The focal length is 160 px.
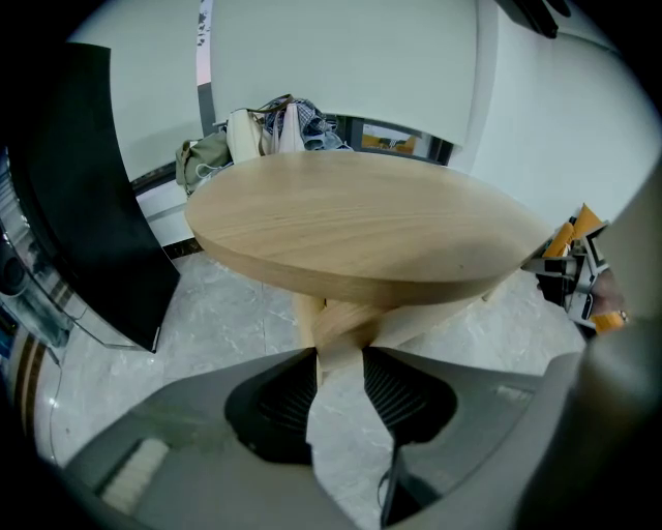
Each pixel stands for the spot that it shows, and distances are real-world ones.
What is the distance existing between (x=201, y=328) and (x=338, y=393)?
49.8 cm

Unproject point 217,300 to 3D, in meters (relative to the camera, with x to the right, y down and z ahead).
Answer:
(-0.447, 0.131, 0.515)

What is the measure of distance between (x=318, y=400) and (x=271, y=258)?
0.437 m

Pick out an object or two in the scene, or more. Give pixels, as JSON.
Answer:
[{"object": "black cabinet", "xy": [84, 207]}]

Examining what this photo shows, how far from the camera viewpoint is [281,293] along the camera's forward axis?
1.855ft

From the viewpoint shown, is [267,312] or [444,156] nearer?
[267,312]

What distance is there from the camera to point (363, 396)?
33.5 centimetres

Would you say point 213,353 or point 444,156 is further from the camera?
point 444,156

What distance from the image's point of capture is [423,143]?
43.03 inches

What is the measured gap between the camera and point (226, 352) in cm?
38.9

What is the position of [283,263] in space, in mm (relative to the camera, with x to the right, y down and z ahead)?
(-21, -2, 64)

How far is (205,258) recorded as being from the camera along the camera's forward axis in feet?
2.242

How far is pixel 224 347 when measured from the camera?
0.398 metres

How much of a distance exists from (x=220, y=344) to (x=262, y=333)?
0.473 feet

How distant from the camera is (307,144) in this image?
555mm

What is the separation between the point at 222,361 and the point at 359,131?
1249 mm

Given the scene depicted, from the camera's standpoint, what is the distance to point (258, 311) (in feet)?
1.652
